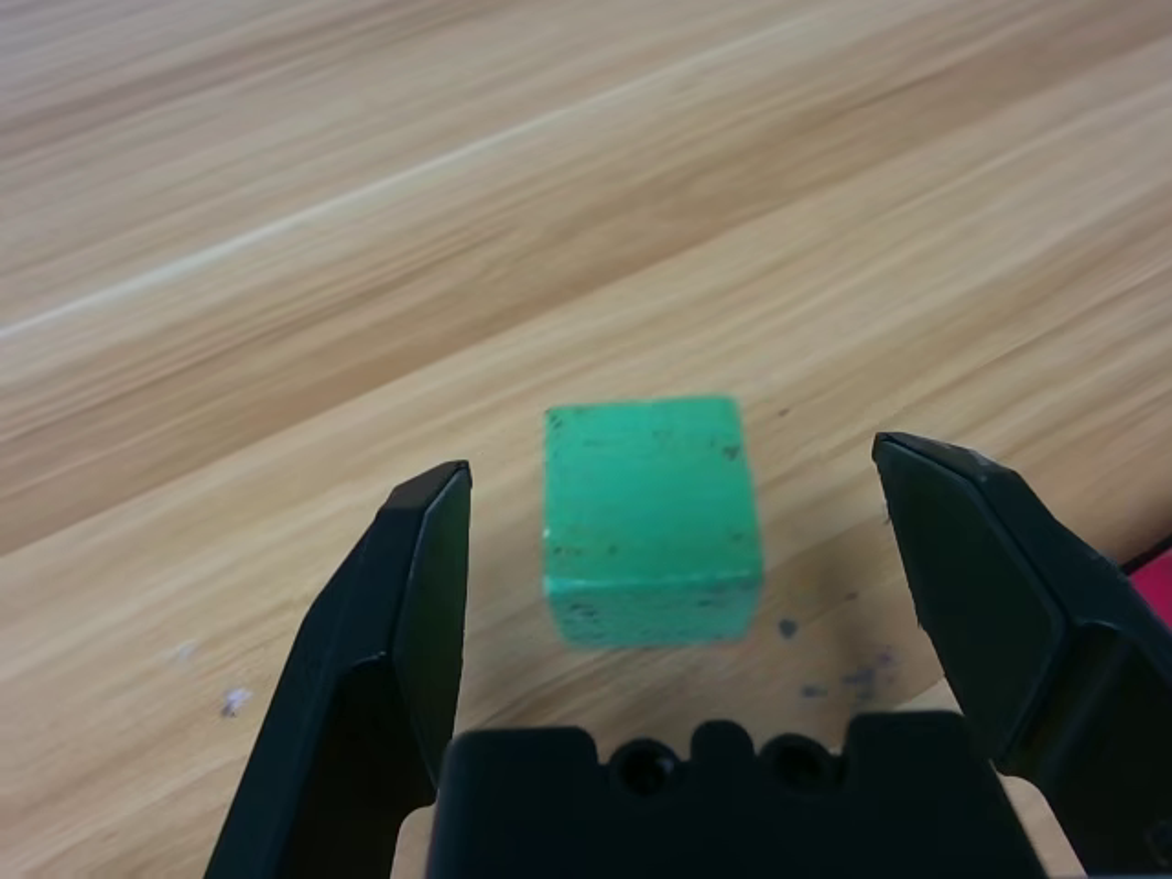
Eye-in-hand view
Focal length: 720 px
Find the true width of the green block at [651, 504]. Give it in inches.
1.6in
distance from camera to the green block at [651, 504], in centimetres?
13.6cm
